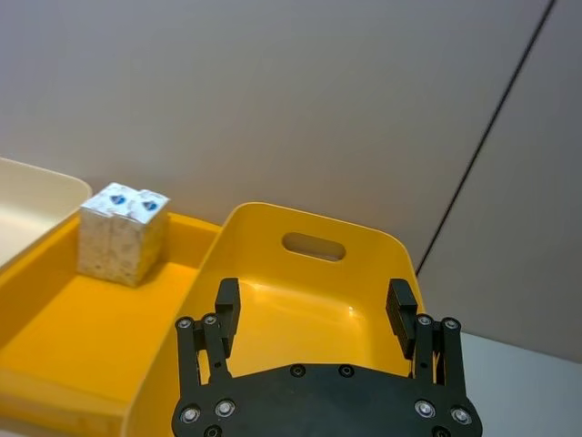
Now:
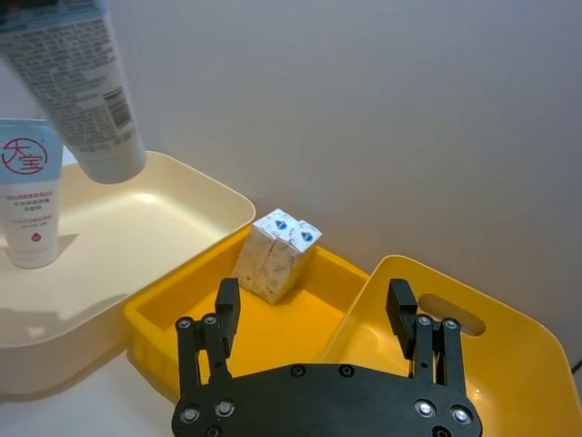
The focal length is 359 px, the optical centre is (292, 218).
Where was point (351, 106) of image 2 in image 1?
[160, 52]
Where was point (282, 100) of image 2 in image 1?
[80, 55]
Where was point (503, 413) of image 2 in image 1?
[373, 321]
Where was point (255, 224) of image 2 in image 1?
[84, 205]
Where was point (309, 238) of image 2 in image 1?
[153, 206]
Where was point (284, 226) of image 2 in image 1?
[122, 200]
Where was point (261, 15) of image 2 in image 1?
out of view
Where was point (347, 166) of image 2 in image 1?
[176, 120]
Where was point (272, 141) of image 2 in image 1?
[85, 107]
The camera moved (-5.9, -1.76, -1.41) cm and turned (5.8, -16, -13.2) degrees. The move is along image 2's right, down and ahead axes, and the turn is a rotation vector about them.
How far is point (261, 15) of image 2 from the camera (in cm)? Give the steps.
Match in image 1: out of view, so can't triangulate
Estimated depth ≈ 42.4 cm
